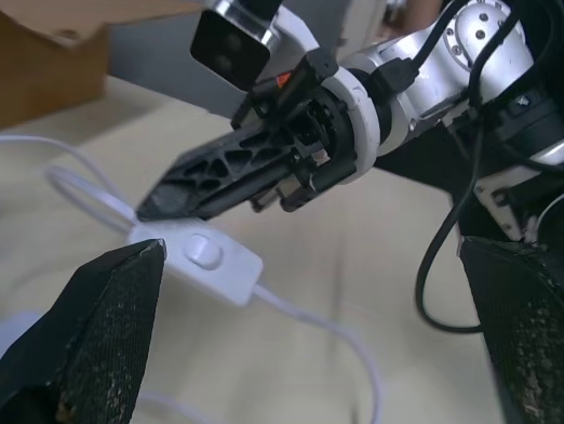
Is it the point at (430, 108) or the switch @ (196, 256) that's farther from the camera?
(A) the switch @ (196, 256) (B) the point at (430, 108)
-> (B) the point at (430, 108)
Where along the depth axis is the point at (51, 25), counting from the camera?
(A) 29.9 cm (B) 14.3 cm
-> (A) 29.9 cm
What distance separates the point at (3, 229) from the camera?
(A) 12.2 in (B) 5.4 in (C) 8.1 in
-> (A) 12.2 in
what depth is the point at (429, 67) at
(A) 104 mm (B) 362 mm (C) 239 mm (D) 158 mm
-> (C) 239 mm
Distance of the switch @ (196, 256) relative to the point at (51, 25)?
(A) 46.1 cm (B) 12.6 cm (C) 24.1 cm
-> (C) 24.1 cm
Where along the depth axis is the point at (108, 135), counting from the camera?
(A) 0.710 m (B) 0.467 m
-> (B) 0.467 m
